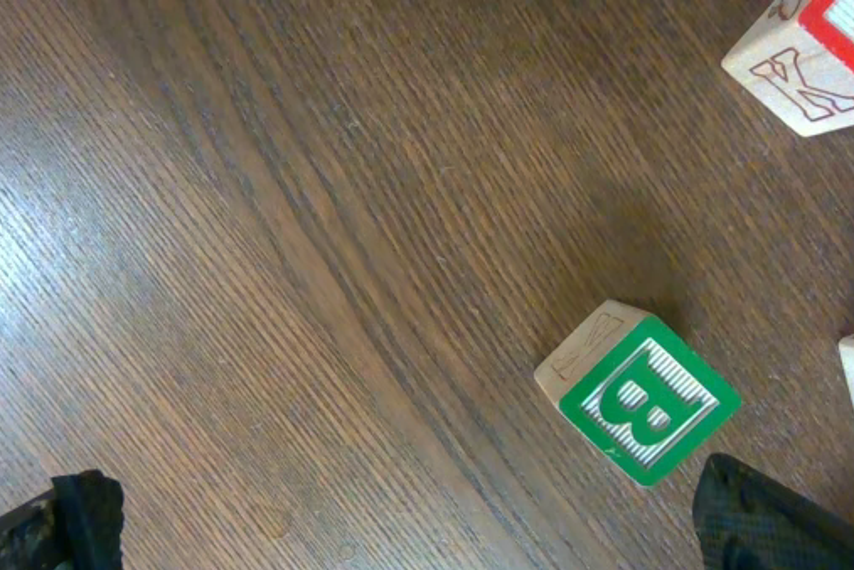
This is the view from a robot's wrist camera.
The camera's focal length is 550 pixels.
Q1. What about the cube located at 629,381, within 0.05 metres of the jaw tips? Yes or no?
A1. No.

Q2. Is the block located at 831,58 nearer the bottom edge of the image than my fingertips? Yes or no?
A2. No.

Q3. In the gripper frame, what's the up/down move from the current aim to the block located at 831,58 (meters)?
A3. Up 0.068 metres.

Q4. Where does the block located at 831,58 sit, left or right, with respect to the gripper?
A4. Right.

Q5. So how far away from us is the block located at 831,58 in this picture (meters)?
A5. 0.145 metres.

